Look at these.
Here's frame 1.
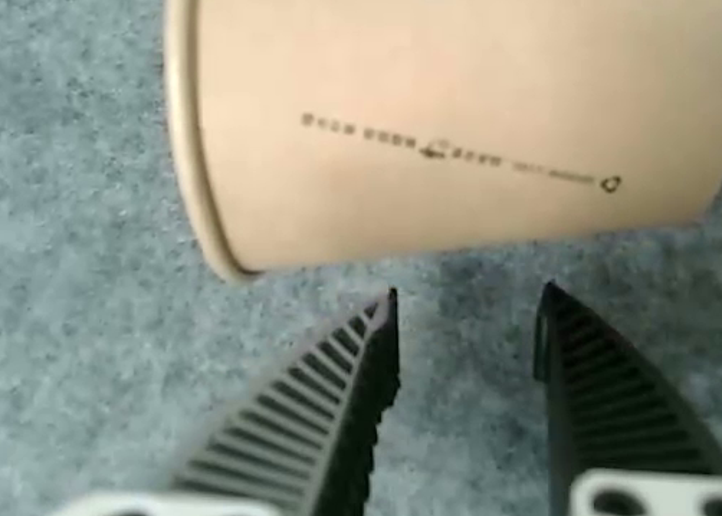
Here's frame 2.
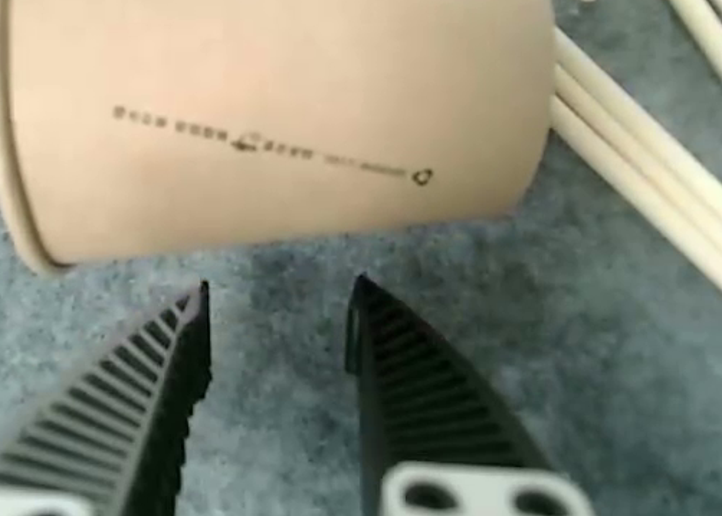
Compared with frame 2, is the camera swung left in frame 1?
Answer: Yes
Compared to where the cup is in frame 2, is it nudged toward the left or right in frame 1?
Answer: Right
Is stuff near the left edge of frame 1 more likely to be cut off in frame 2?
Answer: Yes
